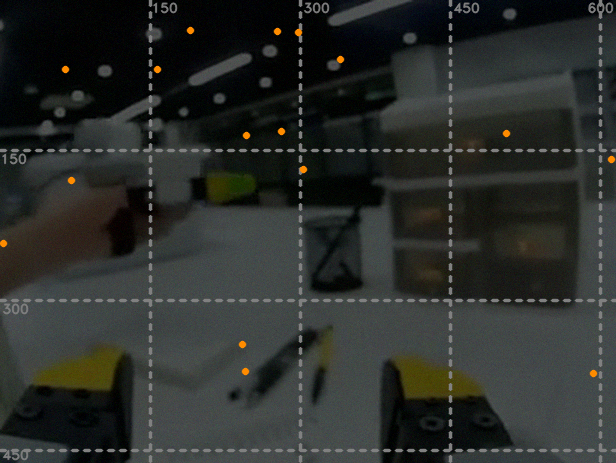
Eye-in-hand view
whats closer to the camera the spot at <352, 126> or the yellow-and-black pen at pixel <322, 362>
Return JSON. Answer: {"estimate": "yellow-and-black pen at pixel <322, 362>"}
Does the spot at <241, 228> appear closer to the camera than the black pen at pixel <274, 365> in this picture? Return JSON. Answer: {"estimate": false}
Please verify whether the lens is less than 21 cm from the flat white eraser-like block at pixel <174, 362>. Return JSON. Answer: {"estimate": false}
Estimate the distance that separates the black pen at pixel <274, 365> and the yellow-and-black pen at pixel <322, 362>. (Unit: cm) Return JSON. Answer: {"estimate_cm": 4}
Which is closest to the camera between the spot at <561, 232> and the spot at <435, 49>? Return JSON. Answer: {"estimate": "spot at <561, 232>"}
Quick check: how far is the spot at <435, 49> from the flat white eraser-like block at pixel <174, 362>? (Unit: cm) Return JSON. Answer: {"estimate_cm": 600}
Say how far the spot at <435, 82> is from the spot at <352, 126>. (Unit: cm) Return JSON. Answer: {"estimate_cm": 141}
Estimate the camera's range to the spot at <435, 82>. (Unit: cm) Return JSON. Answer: {"estimate_cm": 515}
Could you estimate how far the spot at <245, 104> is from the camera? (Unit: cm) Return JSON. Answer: {"estimate_cm": 553}
